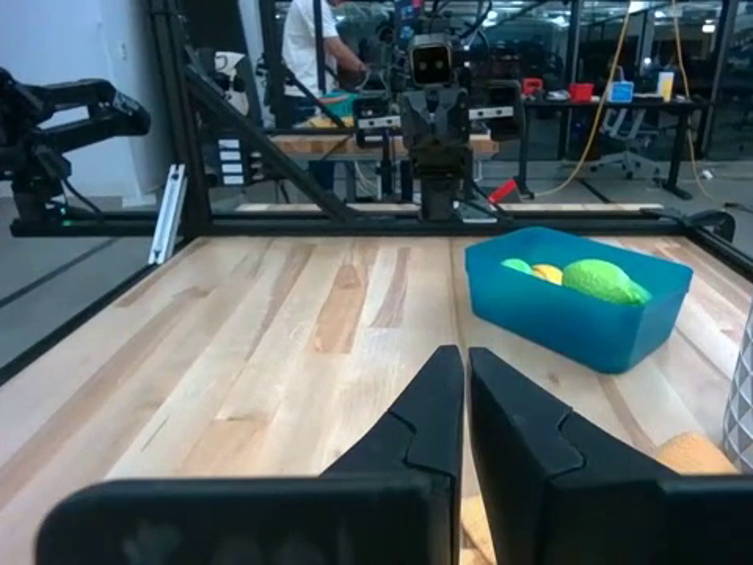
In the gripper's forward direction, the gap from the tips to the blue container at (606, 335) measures twenty-eight centimetres.
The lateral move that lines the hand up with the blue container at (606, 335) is thirteen centimetres right.
